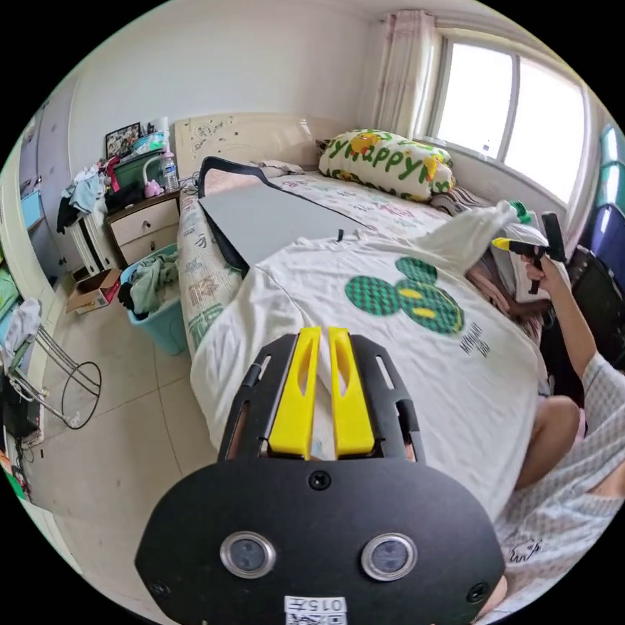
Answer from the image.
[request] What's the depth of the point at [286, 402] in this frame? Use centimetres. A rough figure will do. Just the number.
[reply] 7
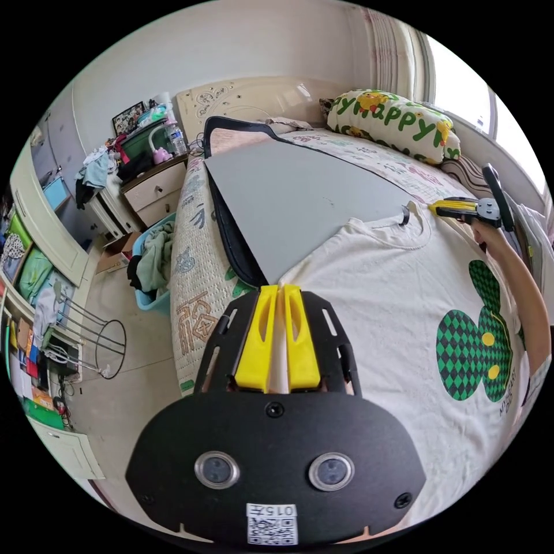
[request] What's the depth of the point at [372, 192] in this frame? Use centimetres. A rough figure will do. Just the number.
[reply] 29
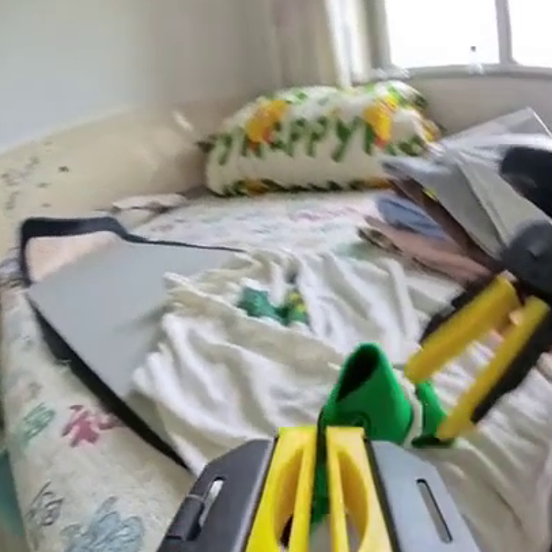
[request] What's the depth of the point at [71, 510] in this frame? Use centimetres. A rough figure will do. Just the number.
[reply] 27
